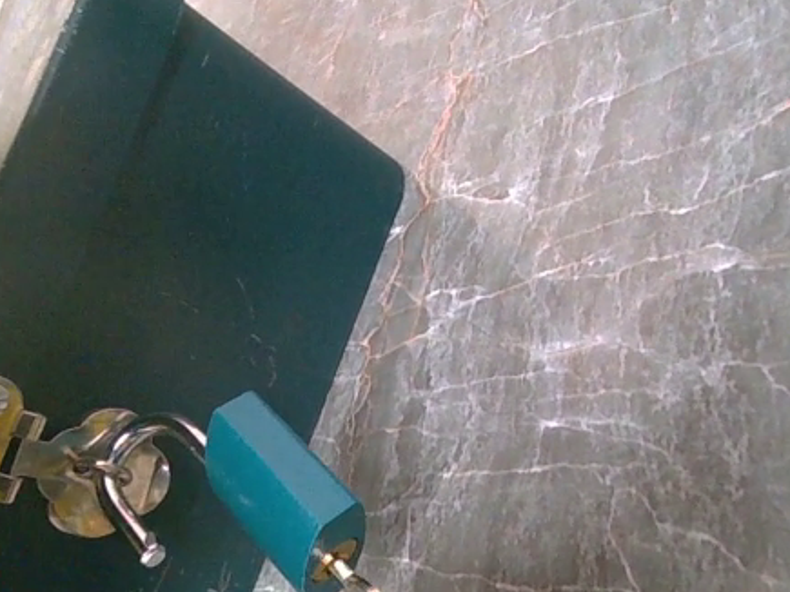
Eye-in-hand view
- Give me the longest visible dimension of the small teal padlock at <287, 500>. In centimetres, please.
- It's 2.8 centimetres long.
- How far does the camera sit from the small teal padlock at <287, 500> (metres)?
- I'd say 0.097 metres.
